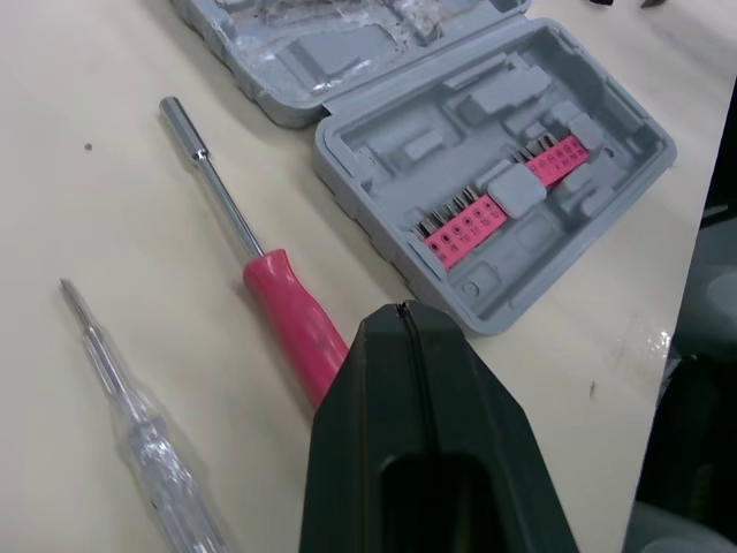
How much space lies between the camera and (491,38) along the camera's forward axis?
26.4 cm

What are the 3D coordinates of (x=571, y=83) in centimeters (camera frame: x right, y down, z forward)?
(12.8, -12.4, 27.9)

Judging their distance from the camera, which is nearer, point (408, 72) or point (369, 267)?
point (369, 267)

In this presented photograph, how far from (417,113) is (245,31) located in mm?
100

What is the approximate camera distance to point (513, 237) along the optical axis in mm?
225

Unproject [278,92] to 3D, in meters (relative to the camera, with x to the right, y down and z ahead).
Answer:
(-0.043, -0.093, 0.223)

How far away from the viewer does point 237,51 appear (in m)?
0.225

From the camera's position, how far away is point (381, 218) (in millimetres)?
195

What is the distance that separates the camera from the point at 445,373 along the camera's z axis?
0.219 feet

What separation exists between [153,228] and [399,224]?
0.105m

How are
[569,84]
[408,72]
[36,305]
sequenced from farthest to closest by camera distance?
[569,84], [408,72], [36,305]

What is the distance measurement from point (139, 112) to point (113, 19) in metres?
0.062

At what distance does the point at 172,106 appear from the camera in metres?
0.206

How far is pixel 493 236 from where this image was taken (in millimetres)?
222

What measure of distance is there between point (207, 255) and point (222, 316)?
27 millimetres

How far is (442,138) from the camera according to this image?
0.233m

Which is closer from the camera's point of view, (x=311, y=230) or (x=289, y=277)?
(x=289, y=277)

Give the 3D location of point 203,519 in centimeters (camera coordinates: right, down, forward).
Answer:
(-5.3, 7.8, 14.9)

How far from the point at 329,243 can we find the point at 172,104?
0.318ft

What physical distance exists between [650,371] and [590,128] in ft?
0.455

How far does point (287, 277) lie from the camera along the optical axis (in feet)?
0.584

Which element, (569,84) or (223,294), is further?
(569,84)

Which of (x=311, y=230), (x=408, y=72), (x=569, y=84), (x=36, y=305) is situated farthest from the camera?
(x=569, y=84)
